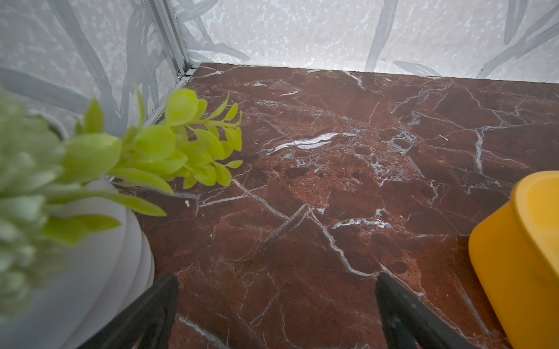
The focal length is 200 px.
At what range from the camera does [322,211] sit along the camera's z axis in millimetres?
196

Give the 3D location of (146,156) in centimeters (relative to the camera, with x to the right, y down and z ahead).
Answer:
(-5.0, -0.6, 7.3)

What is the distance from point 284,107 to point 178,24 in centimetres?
27.5

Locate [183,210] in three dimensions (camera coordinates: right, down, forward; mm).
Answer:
(-96, 35, 199)

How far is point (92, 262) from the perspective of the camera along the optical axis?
90 millimetres

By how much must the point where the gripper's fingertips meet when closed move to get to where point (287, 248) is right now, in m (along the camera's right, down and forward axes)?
(0.008, 0.013, 0.080)

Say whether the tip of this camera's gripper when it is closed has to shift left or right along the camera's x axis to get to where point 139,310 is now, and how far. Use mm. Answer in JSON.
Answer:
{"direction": "left", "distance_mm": 50}

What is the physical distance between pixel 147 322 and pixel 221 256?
10.0cm

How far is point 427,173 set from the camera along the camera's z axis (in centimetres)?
22.2

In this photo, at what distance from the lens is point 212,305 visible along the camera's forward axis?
151 millimetres

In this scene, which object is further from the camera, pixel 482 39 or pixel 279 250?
pixel 482 39

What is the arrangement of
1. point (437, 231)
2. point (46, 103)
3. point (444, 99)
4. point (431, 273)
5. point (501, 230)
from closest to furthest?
point (501, 230) → point (431, 273) → point (437, 231) → point (46, 103) → point (444, 99)

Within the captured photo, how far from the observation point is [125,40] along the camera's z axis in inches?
11.99

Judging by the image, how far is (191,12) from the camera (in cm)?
36.2

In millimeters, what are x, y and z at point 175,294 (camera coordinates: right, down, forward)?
(-49, 54, 93)

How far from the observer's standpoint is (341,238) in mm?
180

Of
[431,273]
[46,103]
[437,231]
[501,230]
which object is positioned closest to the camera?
[501,230]

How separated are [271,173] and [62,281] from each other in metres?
0.17

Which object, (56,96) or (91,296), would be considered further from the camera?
(56,96)

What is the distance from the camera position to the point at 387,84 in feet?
1.09

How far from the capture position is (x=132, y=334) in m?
0.07

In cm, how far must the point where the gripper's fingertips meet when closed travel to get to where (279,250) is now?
8.0

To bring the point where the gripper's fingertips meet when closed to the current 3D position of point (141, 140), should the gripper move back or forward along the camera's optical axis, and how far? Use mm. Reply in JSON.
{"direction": "back", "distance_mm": 24}

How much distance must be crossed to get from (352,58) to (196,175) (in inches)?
15.72

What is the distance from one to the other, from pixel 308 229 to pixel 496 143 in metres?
0.27

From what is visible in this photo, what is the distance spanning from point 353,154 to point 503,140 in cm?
20.0
